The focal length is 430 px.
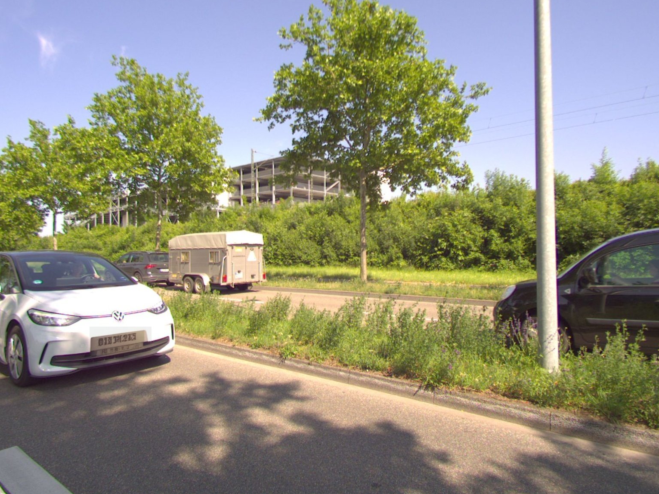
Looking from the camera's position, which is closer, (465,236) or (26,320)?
(26,320)

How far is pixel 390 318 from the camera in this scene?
31.9ft

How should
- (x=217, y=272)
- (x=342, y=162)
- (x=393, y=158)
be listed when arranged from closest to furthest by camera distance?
(x=217, y=272) < (x=393, y=158) < (x=342, y=162)

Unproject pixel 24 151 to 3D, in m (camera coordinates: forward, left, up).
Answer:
(33.13, 24.54, 7.46)

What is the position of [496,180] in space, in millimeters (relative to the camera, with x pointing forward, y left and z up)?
(31353, -11833, 4568)

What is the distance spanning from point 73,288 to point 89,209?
34.4 metres

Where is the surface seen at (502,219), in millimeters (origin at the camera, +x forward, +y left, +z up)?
(25274, -9902, 1522)

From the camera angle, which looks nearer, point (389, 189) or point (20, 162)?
point (389, 189)

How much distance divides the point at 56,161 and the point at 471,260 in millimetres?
32616

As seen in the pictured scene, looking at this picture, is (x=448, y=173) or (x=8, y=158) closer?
(x=448, y=173)

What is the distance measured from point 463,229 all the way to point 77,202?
99.5ft

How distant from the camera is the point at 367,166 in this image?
56.7 feet

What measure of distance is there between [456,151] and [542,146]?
1292 centimetres

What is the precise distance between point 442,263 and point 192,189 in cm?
1536

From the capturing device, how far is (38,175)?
32.3m

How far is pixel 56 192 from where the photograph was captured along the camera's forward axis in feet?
108

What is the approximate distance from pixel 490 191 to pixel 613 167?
7296 millimetres

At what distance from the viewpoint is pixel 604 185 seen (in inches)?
1052

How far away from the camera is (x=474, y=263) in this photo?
2541cm

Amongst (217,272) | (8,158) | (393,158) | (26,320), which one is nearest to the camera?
(26,320)

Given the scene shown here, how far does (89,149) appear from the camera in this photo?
22860 millimetres

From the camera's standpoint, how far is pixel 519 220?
24579mm

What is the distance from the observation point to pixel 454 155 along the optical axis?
16.9 meters
